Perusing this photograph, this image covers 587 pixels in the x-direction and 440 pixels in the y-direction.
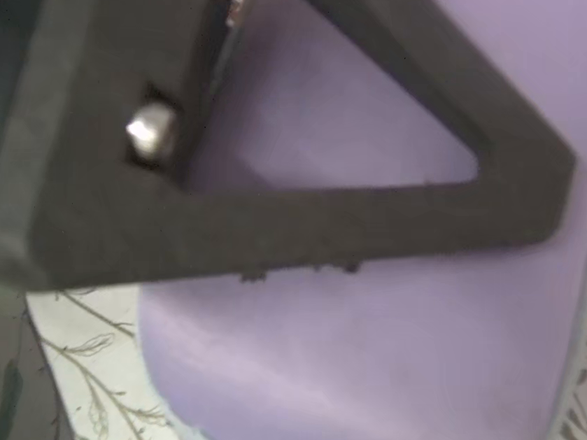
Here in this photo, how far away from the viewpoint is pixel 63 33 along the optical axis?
5.3 cm

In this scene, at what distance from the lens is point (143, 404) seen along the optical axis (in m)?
0.146

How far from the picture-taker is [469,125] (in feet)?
0.238

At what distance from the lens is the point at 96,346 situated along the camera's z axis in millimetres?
159

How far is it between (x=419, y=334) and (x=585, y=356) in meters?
0.094

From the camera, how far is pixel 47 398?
151 millimetres

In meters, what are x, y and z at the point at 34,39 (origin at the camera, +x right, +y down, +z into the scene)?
(-0.028, -0.018, 0.053)

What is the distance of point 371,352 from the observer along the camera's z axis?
2.85 inches

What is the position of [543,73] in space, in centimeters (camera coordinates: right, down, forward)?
(4.4, -2.3, 8.4)

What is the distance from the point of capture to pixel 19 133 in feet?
0.170

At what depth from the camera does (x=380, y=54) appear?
72mm

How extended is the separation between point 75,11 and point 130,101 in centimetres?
1.0

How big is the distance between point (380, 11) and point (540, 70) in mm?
36

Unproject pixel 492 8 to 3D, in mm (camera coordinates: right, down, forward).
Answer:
(35, -34, 85)

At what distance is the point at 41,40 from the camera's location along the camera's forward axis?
0.053m
